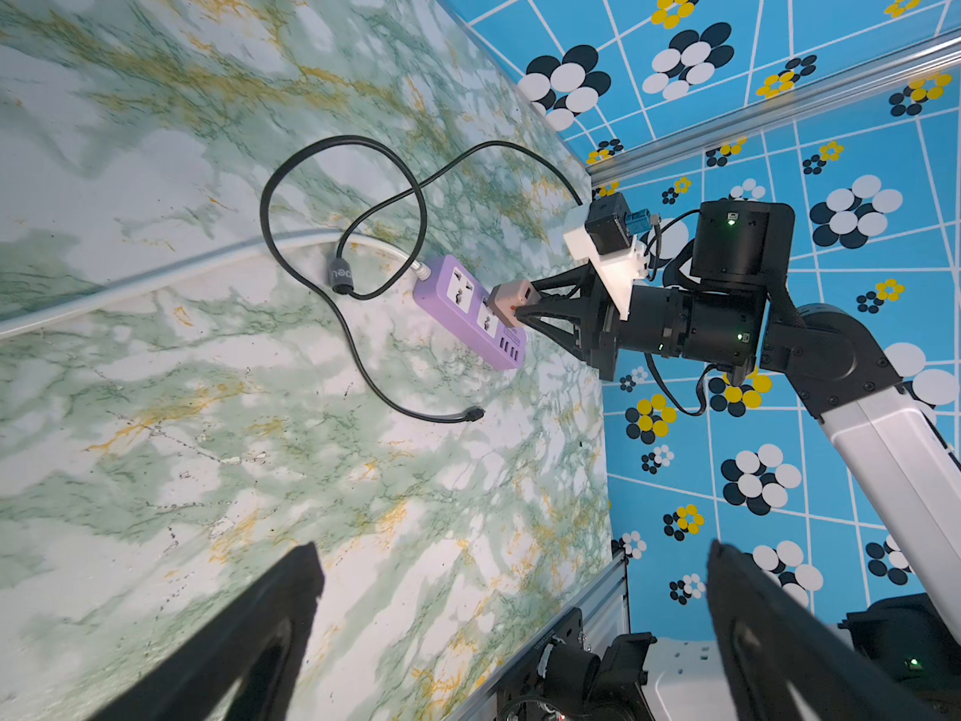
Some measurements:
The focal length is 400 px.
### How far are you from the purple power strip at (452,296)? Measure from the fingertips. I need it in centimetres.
Approximately 31.4 cm.

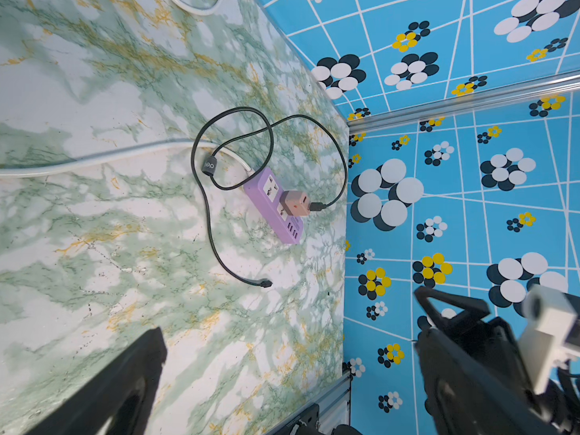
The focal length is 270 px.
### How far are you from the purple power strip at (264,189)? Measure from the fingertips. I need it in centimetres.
Approximately 35.3 cm.

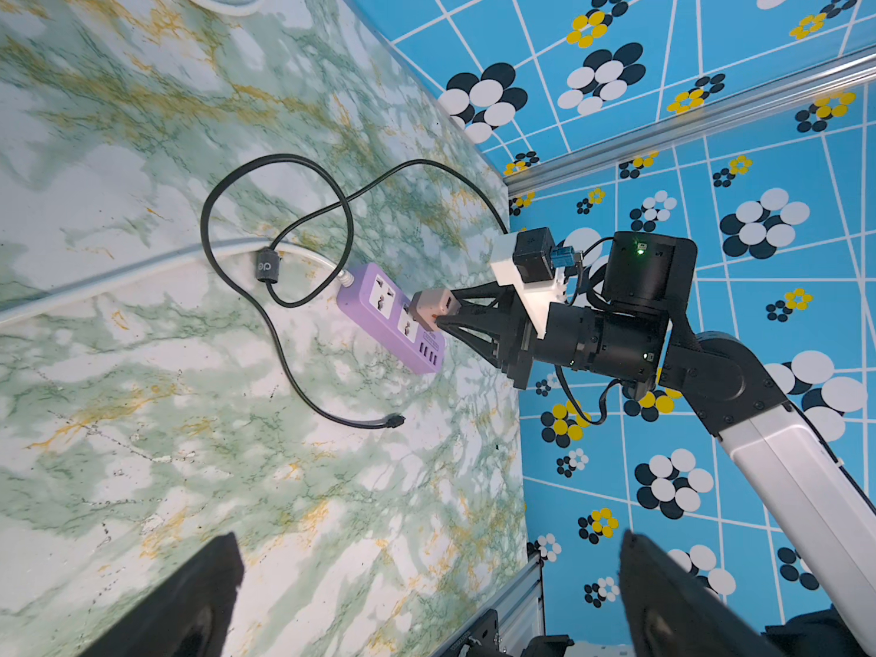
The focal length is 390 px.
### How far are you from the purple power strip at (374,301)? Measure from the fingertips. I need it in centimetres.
Approximately 31.9 cm.

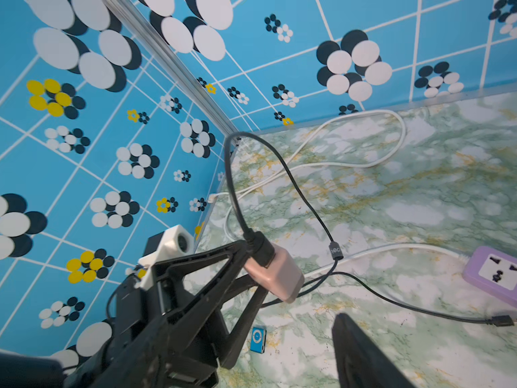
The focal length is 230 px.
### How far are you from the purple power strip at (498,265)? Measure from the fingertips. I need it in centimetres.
Approximately 39.9 cm.

